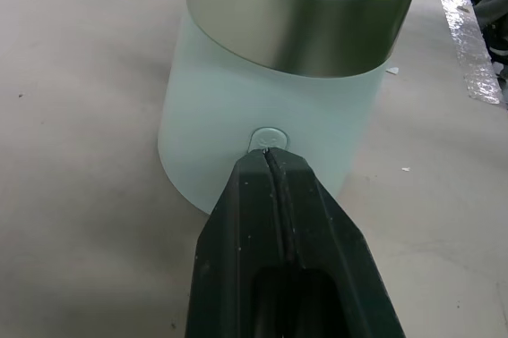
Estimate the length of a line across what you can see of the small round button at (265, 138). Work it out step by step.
Real span ~ 1.0 cm
Edge pixels: (250, 140), (287, 137)
Apparent span = sqrt((287 - 250)**2 + (140 - 137)**2) = 37 px
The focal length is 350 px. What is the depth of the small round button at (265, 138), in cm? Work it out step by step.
Depth = focal length * real span / apparent span = 350 * 1.0 / 37 = 9.5 cm
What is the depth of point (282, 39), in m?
0.080
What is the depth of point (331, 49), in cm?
8.1
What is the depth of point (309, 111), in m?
0.095
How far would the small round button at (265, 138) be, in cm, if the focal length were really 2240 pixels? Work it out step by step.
Depth = focal length * real span / apparent span = 2240 * 1.0 / 37 = 60.5 cm
